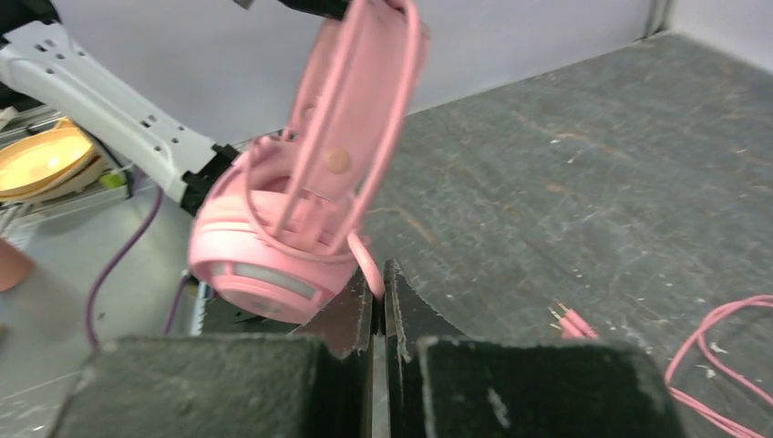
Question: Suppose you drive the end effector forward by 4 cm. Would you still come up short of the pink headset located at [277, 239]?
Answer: No

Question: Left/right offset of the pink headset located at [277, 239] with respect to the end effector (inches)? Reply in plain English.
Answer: The left/right displacement of the pink headset located at [277, 239] relative to the tool tip is 1.9 in left.

